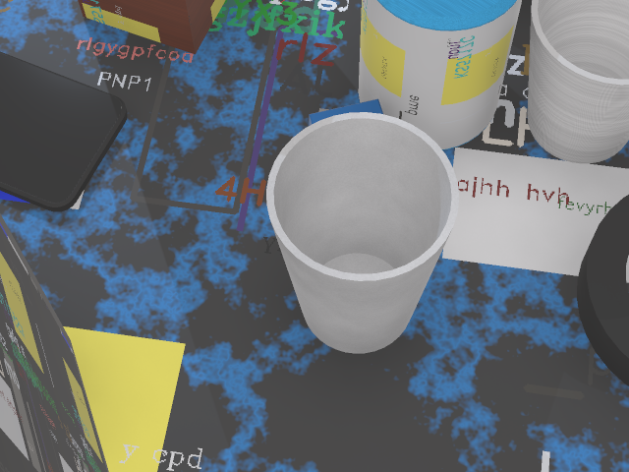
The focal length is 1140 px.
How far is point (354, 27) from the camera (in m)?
0.627
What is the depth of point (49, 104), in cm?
59.7
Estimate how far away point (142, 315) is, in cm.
55.1
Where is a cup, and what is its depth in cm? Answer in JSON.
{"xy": [361, 223], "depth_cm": 53.8}
